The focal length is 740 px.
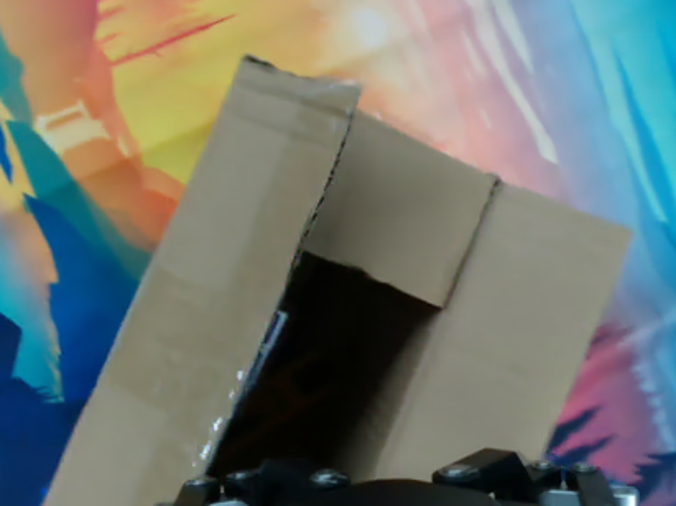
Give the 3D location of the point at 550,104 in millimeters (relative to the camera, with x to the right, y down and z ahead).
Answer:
(127, -89, 440)

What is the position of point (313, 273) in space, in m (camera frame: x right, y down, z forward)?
(-0.013, 0.011, 0.404)

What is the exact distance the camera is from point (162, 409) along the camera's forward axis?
10.07 inches

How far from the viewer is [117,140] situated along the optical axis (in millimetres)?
408

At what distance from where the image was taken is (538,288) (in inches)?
11.15

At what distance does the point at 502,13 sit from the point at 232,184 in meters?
0.25

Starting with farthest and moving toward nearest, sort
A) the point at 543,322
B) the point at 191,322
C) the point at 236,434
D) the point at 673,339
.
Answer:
the point at 673,339
the point at 236,434
the point at 543,322
the point at 191,322

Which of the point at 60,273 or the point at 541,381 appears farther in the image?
the point at 60,273

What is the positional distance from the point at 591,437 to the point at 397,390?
0.21 metres

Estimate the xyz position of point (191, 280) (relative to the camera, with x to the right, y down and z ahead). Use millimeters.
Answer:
(-50, 9, 260)

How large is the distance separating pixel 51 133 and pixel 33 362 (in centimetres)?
12.0

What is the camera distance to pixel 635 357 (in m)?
0.45

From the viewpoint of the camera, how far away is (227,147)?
264mm

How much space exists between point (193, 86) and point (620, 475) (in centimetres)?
34.5

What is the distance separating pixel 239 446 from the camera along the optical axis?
0.40 metres

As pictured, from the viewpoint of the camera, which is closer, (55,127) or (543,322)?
(543,322)

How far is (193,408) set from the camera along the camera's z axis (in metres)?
0.25

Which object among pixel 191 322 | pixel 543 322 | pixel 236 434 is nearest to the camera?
pixel 191 322

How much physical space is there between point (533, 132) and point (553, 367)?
20.2cm

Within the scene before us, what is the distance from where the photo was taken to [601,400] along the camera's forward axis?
1.472 ft

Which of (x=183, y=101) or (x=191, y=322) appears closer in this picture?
(x=191, y=322)

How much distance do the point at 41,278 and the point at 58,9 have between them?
0.461 feet

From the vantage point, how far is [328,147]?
0.822ft
